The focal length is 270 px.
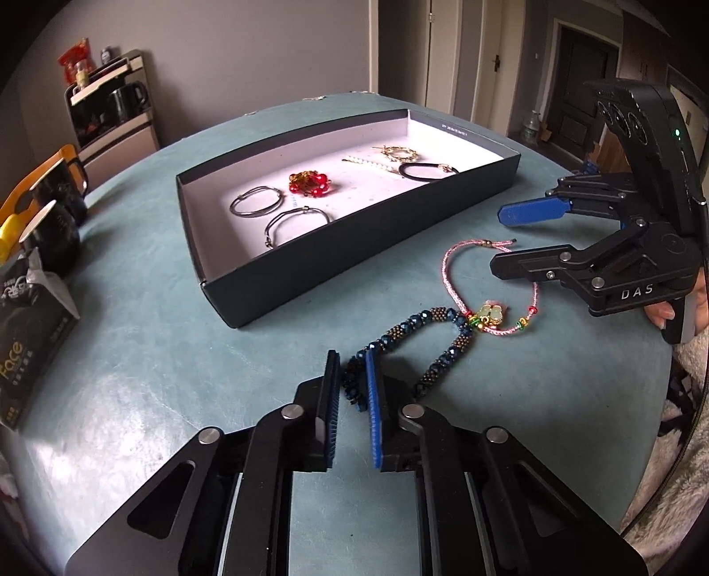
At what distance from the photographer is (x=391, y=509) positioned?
0.285ft

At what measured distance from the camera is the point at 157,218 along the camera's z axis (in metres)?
0.23

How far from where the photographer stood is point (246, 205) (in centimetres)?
22.0

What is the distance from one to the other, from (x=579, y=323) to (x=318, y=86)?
1677 millimetres

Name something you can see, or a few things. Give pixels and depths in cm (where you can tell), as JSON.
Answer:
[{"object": "dark blue beaded bracelet", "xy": [437, 344]}, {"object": "teal round table", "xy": [146, 355], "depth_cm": 13.1}, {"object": "shallow dark box", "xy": [355, 262], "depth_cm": 17.0}]

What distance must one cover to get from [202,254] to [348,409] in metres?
0.15

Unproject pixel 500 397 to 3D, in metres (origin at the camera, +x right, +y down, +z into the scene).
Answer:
(0.073, 0.052, 0.116)

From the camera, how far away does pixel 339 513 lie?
8.6 centimetres

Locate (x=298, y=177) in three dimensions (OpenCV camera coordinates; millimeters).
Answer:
(-48, -99, 215)

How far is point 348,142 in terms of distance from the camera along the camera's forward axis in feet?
0.94

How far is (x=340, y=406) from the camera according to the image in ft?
0.39

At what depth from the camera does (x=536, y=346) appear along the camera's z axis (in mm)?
131

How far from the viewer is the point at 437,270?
0.17 metres

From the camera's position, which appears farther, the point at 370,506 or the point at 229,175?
the point at 229,175

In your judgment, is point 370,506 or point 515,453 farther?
point 370,506

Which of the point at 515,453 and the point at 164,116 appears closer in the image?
the point at 515,453

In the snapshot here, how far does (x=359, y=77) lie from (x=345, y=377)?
1831 mm

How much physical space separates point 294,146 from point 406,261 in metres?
0.18
